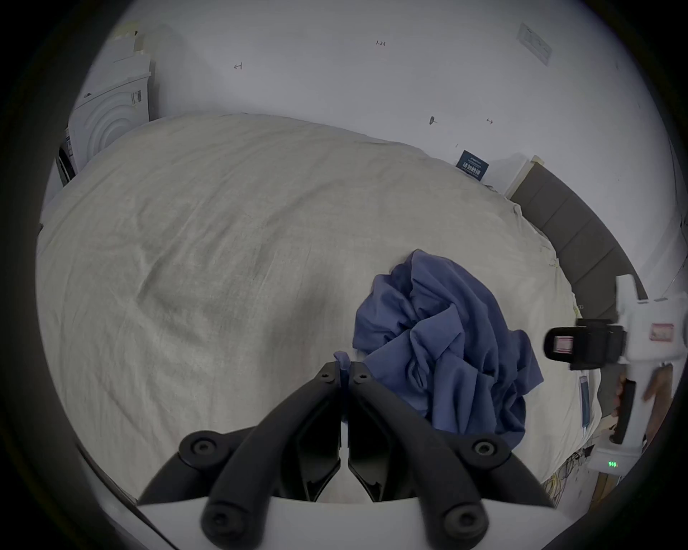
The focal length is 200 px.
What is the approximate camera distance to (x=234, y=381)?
0.15 meters

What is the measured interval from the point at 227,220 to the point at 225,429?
0.25 metres

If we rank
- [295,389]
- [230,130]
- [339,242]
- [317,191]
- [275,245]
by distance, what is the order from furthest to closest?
[230,130]
[317,191]
[339,242]
[275,245]
[295,389]

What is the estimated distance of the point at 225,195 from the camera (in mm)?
275

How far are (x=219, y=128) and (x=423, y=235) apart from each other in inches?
28.60

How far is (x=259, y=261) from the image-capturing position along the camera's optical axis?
225mm

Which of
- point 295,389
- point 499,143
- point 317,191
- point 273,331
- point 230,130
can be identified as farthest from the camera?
point 499,143

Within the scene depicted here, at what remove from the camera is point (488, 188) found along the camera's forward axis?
32.32 inches

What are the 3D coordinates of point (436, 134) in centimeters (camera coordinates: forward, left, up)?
(75.4, -44.3, 68.1)

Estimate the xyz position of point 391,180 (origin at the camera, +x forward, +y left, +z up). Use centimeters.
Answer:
(44.7, -11.2, 22.9)

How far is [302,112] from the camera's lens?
0.75m

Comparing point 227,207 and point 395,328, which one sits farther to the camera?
point 227,207

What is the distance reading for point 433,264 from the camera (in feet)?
0.74

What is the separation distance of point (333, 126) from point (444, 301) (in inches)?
33.99

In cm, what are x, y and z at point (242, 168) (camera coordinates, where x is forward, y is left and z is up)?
(33.3, 20.2, 21.4)

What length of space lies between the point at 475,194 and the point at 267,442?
835 mm

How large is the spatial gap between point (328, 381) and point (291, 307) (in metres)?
0.13

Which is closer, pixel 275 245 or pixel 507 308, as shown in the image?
pixel 275 245

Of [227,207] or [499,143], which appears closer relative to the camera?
[227,207]

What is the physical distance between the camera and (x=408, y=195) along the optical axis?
422 millimetres

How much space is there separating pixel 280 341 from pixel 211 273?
0.11 m

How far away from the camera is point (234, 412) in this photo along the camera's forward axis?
131 mm

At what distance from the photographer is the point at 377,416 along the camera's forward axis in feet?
0.21
